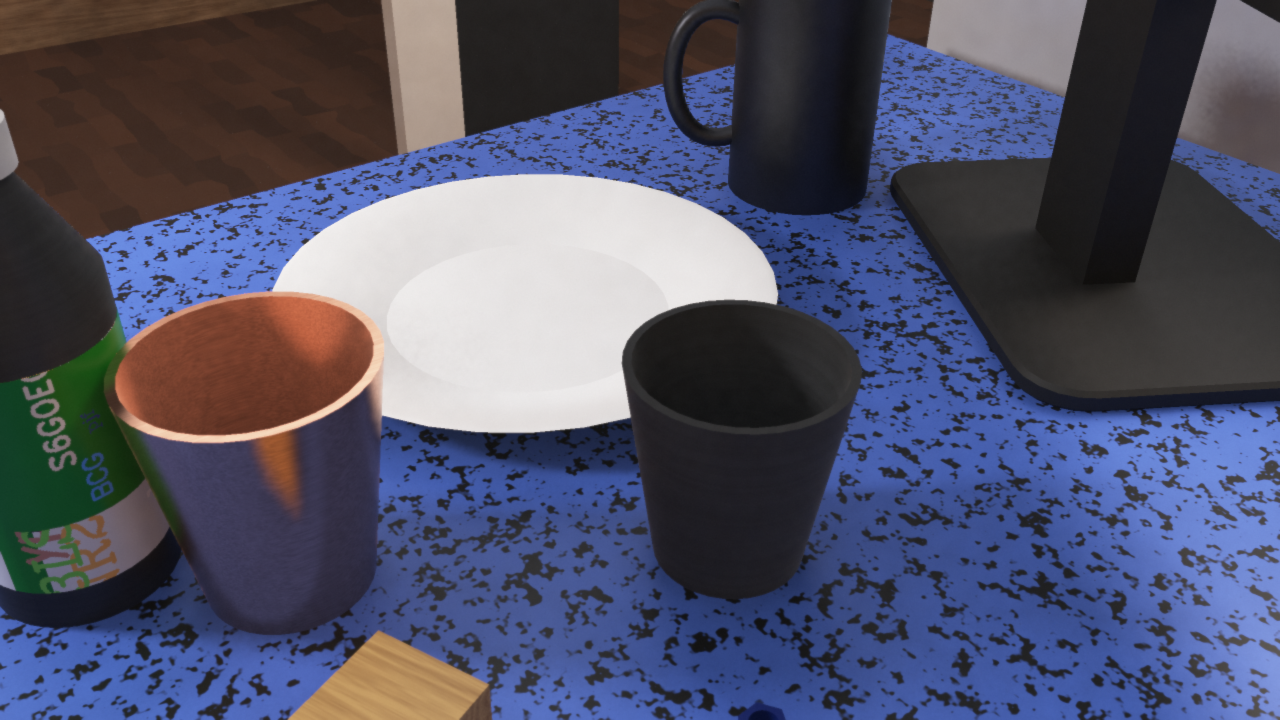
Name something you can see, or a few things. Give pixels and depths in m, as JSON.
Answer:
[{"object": "plate", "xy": [522, 292], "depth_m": 0.526}, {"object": "mug", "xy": [792, 98], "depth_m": 0.569}]

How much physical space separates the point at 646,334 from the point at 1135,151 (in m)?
0.25

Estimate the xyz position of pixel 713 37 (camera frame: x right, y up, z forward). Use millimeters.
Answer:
(185, 813, 2935)

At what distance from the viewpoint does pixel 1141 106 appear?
18.89 inches

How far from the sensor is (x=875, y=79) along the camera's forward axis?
578 mm

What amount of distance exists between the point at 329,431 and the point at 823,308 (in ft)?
0.89

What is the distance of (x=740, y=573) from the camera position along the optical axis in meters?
0.37

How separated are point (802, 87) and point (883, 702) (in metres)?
0.32

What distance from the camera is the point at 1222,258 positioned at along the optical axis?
0.55 metres

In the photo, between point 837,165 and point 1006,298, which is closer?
point 1006,298

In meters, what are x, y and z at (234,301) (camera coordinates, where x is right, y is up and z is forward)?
(-0.126, 0.018, 0.363)

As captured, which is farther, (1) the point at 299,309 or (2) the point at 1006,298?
(2) the point at 1006,298

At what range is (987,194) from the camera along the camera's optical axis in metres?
0.60

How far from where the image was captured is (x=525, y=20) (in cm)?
231.5

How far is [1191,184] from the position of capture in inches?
24.25

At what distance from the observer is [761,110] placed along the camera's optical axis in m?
0.58

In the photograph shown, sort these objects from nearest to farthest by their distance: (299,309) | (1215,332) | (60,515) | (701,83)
(60,515), (299,309), (1215,332), (701,83)

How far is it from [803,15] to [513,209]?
16.7cm
